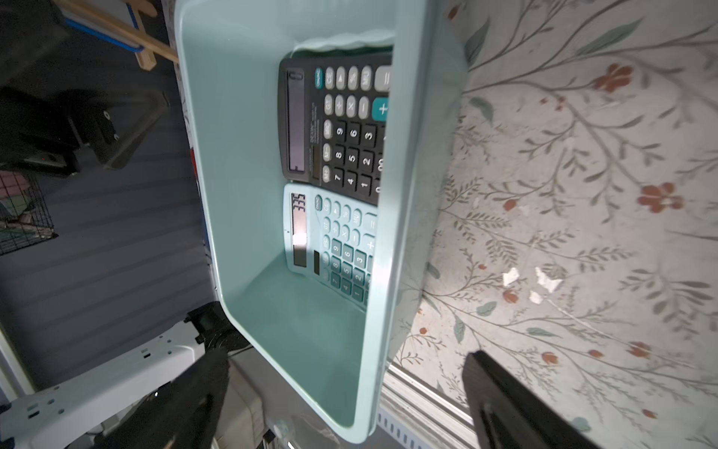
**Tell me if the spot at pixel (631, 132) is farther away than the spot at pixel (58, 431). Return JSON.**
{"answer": false}

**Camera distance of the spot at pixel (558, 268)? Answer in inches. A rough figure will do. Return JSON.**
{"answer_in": 8}

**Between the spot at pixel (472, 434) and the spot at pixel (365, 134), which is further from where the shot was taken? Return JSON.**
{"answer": "spot at pixel (472, 434)"}

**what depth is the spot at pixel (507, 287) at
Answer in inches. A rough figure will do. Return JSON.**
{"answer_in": 9}

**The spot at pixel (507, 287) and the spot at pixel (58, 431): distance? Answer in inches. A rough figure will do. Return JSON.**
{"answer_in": 20}

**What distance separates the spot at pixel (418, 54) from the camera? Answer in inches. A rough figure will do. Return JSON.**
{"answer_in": 4}

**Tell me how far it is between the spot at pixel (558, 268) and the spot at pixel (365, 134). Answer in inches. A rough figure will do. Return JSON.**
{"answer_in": 7}

